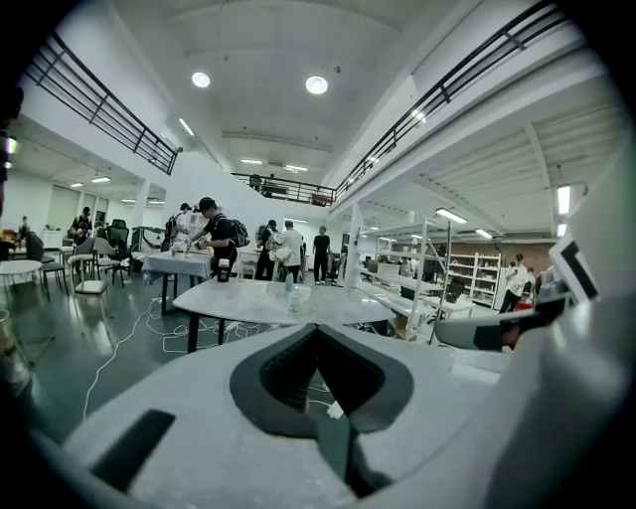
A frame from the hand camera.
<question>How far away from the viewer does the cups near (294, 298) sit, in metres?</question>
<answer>About 0.67 m</answer>
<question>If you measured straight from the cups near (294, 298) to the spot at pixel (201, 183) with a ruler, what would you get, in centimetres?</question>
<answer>About 467 cm</answer>
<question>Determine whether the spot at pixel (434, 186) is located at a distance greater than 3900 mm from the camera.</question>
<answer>Nope</answer>
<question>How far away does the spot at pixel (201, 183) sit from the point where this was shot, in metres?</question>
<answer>About 3.37 m</answer>
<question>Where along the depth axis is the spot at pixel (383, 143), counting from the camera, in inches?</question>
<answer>About 119 in</answer>
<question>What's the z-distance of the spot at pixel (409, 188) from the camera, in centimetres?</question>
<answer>About 276 cm</answer>
